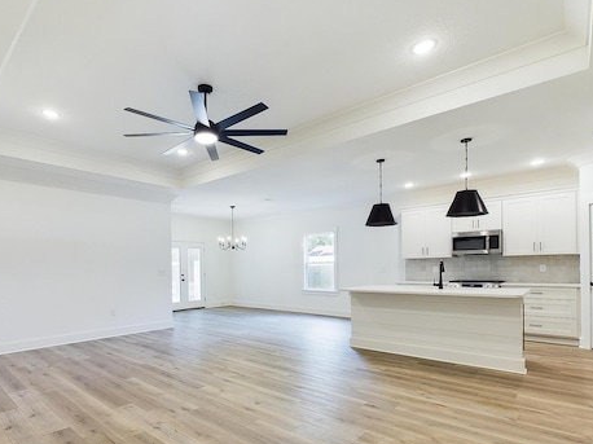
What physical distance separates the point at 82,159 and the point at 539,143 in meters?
6.24

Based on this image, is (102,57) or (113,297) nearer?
(102,57)

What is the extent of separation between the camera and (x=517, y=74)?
3.49 metres

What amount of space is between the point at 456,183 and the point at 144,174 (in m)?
5.70

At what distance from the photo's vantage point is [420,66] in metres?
3.55

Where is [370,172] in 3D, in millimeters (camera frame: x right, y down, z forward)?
(1141, -760, 6049)

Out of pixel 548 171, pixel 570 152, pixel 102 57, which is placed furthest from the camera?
pixel 548 171

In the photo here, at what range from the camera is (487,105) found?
12.3ft

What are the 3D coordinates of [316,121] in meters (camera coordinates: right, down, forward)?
(0.20, -1.22, 4.58)

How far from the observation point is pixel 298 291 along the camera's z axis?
9.56m

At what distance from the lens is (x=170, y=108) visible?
389cm

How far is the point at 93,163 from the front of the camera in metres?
5.20

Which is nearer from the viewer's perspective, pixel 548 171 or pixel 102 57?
pixel 102 57

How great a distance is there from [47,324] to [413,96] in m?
5.94

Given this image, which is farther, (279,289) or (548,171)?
(279,289)

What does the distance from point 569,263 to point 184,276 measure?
27.1 feet

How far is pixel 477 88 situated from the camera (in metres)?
3.66

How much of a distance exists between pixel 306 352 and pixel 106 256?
3865 millimetres

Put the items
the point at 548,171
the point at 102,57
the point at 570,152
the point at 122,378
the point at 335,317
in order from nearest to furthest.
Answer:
1. the point at 102,57
2. the point at 122,378
3. the point at 570,152
4. the point at 548,171
5. the point at 335,317

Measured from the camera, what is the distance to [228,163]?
569 centimetres

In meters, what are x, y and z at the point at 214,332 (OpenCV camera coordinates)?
(-1.59, 2.10, 6.47)

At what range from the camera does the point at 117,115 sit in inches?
159

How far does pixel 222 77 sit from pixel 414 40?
166 centimetres
